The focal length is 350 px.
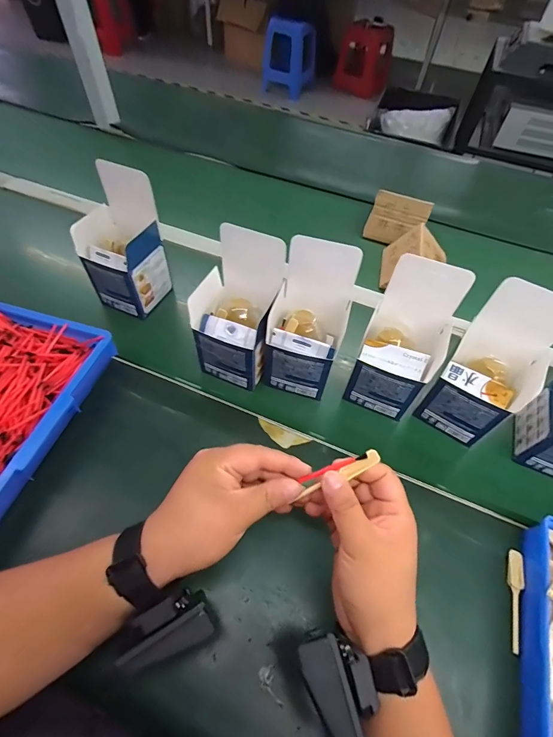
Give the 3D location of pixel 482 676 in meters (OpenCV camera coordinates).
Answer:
(0.186, 0.278, 0.320)

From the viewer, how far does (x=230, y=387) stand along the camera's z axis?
0.485 m

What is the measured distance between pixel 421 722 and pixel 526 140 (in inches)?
85.86

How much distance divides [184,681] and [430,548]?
266 mm

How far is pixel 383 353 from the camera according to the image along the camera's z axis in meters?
0.422

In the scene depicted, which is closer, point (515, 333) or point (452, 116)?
point (515, 333)

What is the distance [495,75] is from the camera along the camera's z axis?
1603mm

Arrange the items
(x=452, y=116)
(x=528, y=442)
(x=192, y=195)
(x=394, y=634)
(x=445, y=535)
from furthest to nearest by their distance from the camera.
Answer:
(x=452, y=116) → (x=192, y=195) → (x=528, y=442) → (x=445, y=535) → (x=394, y=634)

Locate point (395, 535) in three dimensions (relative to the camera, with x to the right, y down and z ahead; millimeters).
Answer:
(92, 128, 273)

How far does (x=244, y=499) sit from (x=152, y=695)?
0.611ft

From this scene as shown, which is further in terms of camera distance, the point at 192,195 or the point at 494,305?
the point at 192,195

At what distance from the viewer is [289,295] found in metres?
0.452

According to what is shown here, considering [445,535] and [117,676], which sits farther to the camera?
[445,535]

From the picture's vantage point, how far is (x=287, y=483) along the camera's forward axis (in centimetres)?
29.6

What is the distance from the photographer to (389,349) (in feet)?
1.370

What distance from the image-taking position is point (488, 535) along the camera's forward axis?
1.237 ft

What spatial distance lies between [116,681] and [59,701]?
0.040 m

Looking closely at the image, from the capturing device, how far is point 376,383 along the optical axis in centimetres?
42.5

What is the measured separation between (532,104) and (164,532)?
7.305ft

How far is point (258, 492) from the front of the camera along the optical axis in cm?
28.8

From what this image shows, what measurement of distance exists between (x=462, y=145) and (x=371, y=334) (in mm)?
1869

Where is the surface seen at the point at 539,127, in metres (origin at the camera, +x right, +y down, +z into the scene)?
(1.196, -1.098, 1.612)

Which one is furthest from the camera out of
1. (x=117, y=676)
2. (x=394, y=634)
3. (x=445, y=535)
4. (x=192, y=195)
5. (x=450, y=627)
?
(x=192, y=195)
